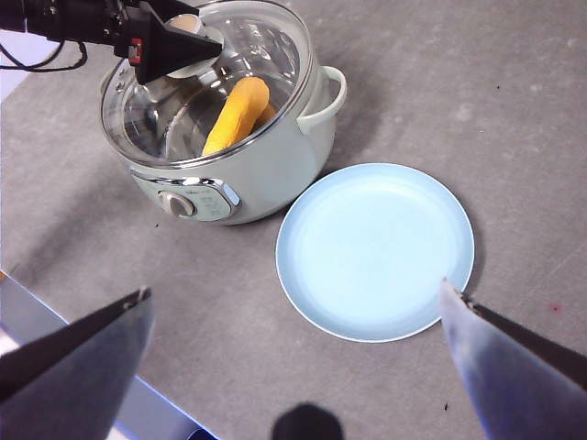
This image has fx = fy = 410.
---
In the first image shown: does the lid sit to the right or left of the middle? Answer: left
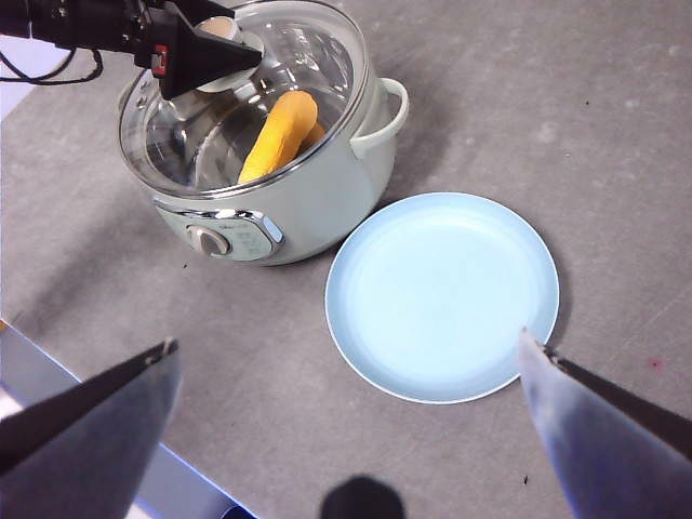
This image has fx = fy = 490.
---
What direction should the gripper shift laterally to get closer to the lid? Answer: left
